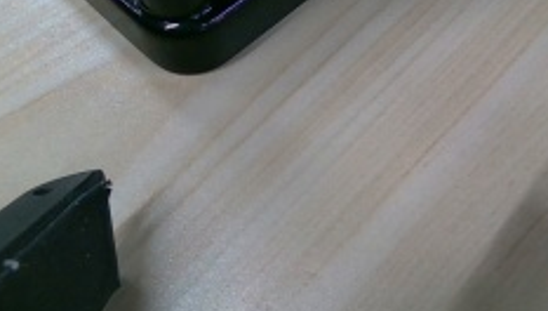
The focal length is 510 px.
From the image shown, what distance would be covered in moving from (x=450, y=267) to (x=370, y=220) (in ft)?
0.058

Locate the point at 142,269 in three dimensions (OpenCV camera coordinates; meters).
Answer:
(-0.025, 0.022, 0.100)

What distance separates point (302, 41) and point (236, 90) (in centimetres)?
2.0

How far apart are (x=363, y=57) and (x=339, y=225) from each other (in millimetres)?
41

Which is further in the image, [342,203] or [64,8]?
[64,8]

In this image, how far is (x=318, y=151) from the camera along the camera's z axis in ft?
0.356

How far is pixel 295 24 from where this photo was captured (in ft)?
0.406

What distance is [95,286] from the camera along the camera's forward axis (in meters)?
0.080

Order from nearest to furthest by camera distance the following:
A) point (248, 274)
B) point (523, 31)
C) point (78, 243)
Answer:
point (78, 243) → point (248, 274) → point (523, 31)

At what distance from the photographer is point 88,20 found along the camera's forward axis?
0.420ft

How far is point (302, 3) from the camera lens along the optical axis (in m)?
0.125

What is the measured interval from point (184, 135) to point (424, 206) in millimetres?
53

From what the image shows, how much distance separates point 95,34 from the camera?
0.126m

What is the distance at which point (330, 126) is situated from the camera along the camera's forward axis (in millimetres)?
111

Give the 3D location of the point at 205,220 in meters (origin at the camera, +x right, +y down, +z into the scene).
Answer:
(-0.013, 0.013, 0.103)

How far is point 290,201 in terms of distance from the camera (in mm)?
104

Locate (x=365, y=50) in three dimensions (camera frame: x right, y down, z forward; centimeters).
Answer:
(2.2, -2.5, 11.9)

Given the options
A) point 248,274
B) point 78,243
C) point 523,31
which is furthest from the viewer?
point 523,31

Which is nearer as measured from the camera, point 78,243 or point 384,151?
point 78,243

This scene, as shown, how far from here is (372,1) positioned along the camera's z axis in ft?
0.412

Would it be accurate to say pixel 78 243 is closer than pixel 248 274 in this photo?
Yes

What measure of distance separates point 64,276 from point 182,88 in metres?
0.056
